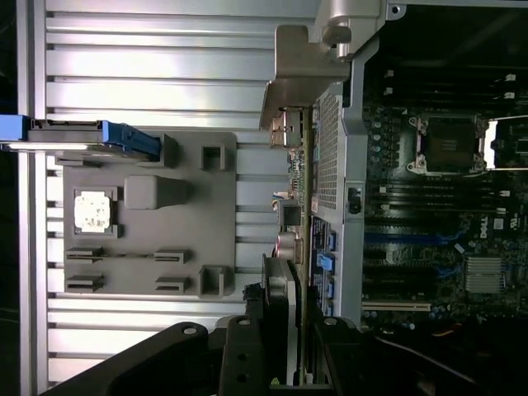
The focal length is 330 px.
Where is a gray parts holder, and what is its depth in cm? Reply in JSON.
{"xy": [149, 227], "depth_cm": 41.4}
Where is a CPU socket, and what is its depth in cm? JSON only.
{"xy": [450, 139], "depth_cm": 39.3}
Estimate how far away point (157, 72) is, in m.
0.41
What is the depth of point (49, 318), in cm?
42.5
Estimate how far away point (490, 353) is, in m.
0.34
